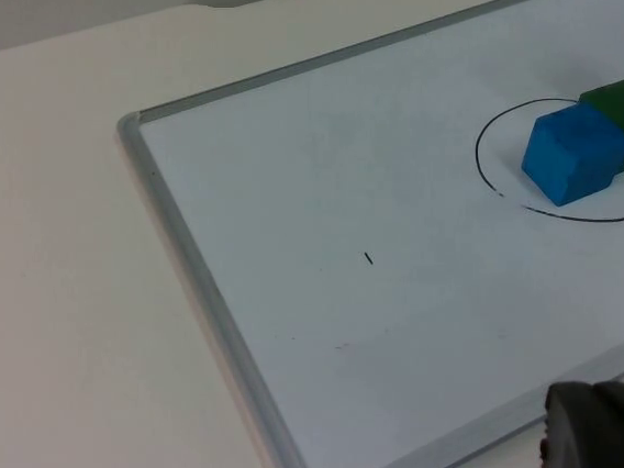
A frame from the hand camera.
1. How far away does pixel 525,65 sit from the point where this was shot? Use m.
0.632 m
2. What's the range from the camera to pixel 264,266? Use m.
0.484 m
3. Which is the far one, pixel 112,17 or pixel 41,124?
pixel 112,17
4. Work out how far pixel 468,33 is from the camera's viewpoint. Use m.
0.672 m
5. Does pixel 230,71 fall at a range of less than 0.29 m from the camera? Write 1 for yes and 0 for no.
0
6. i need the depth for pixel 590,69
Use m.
0.624 m
